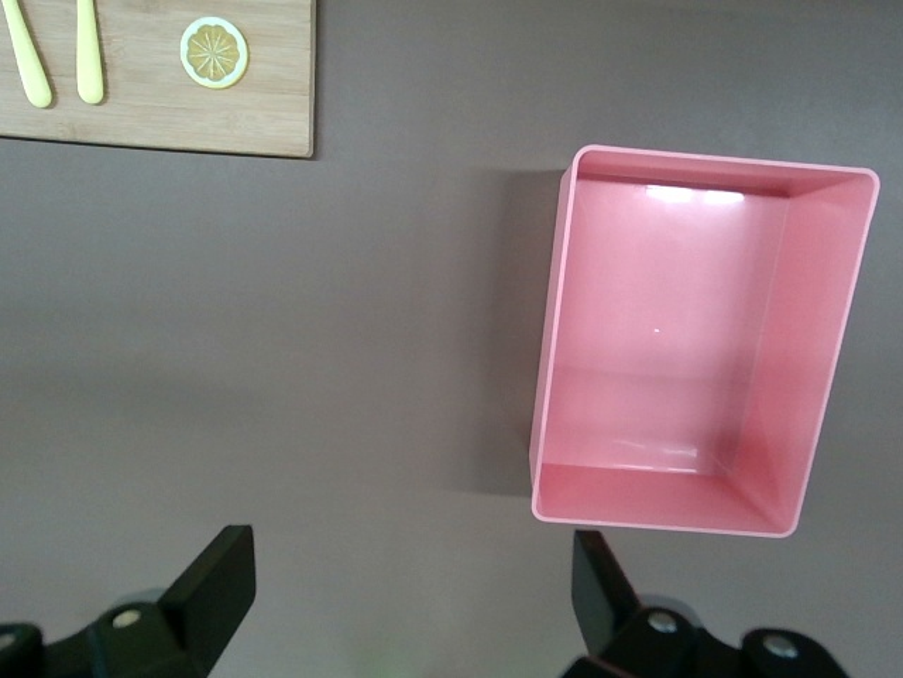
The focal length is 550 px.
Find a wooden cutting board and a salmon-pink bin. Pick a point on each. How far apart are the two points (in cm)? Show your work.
Wooden cutting board: pixel (157, 100), depth ≈ 49.2 cm
Salmon-pink bin: pixel (692, 353), depth ≈ 54.9 cm
Difference across the image ≈ 56.0 cm
Depth difference = 54.9 - 49.2 = 5.7 cm
Straight-line distance = sqrt(difference across the image^2 + depth difference^2) = sqrt(56.0^2 + 5.7^2) = 56.3 cm
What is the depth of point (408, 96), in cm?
50.0
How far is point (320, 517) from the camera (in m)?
0.59
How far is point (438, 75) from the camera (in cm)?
49.5
